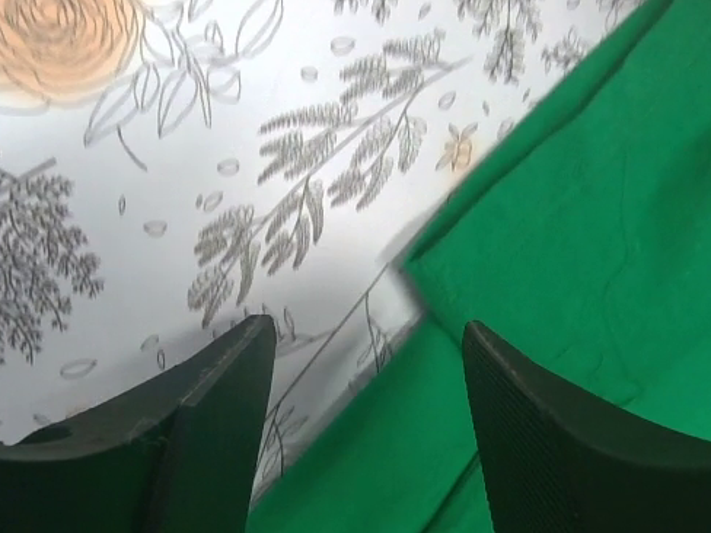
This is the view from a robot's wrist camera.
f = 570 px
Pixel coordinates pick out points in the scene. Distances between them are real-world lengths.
I'd like to know the distance between the spot at column 225, row 296 and the spot at column 159, row 289. I get 1.7 centimeters.
Need depth of the spot at column 159, row 289 from the camera. Looks like 15.0 centimeters.
depth from camera for the spot at column 439, row 472 18.5 centimeters.
The spot at column 54, row 158 closer than the spot at column 198, row 417? no
How far does the camera sit from the spot at column 206, row 264? 15.4 centimeters from the camera.
How much distance lies between the spot at column 418, row 96 and the spot at column 206, row 264, point to point? The distance is about 8.0 centimeters.
Is the spot at column 418, row 96 in excess of 8 centimeters from the lens? yes
